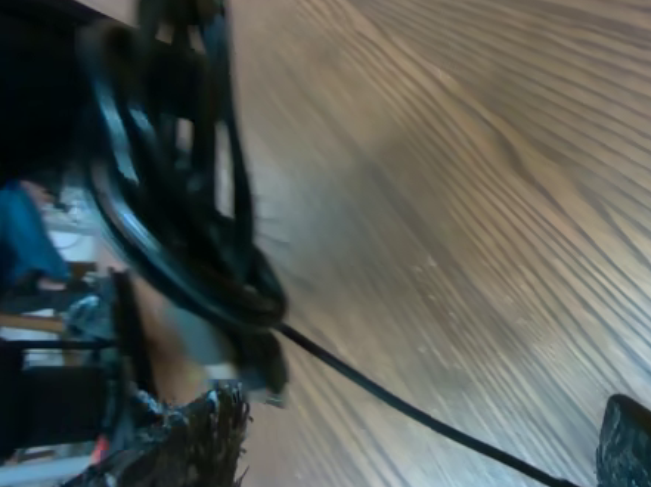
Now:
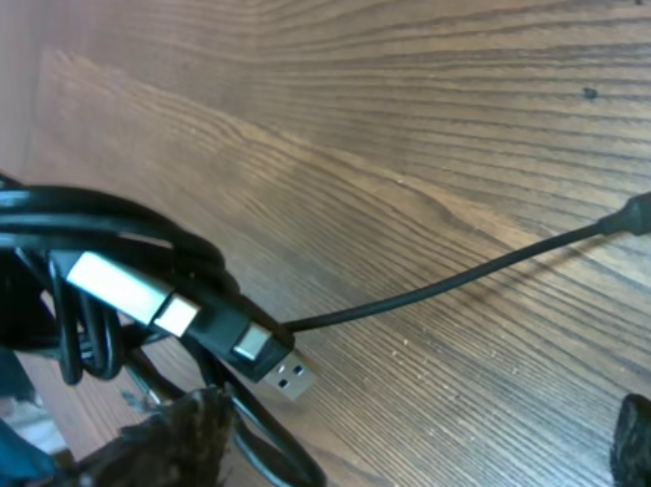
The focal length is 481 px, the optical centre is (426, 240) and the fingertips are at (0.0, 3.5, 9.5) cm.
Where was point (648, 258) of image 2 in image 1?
out of view
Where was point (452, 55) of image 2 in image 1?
[582, 15]
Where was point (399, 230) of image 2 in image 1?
[465, 160]
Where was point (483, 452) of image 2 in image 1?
[461, 381]
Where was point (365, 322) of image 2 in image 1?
[401, 233]
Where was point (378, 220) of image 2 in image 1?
[448, 143]
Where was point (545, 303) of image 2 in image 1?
[575, 271]
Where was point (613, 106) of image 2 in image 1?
out of view
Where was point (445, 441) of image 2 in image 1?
[431, 361]
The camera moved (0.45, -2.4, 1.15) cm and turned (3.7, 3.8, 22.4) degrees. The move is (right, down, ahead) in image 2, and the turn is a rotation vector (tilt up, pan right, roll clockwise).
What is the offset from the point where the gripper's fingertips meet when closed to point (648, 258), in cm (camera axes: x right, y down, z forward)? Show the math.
Match in image 1: out of view, so can't triangulate
Depth ≈ 19.0 cm
Right of the camera = (x − centre x) × depth ÷ focal length = (648 − 426) × 19.0 ÷ 481 = 8.8 cm
Down from the camera = (y − centre y) × depth ÷ focal length = (258 − 240) × 19.0 ÷ 481 = 0.7 cm
Offset = (right, down, depth) − fingertips = (8.8, 0.7, 19.0) − (0.0, 3.5, 9.5) = (8.8, -2.8, 9.5) cm
Between the fingers? no
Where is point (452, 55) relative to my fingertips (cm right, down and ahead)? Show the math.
Match in image 1: (582, 15)
Lens distortion: small
Corrected for the turn = (582, 15) rotated by (-3.7, -3.8, -22.4) degrees = (457, 20)
Shift in y = 20 − 55 = -35 px
Pixels from centre = 20 − 240 = -220 px
Depth = (focal length × move down − pixels from centre × move ahead) ÷ shift = (481 × (-2.4) − (-220) × 1.15) ÷ (-35) = (-1154.4 − (-253)) ÷ (-35) = -901.4 ÷ (-35) = 25.8 cm
Right of the camera = (x − centre x) × depth ÷ focal length = (452 − 426) × 25.8 ÷ 481 = 1.4 cm
Down from the camera = (y − centre y) × depth ÷ focal length = (55 − 240) × 25.8 ÷ 481 = -9.9 cm
Offset = (right, down, depth) − fingertips = (1.4, -9.9, 25.8) − (0.0, 3.5, 9.5) = (1.4, -13.4, 16.3) cm
Between the fingers? no
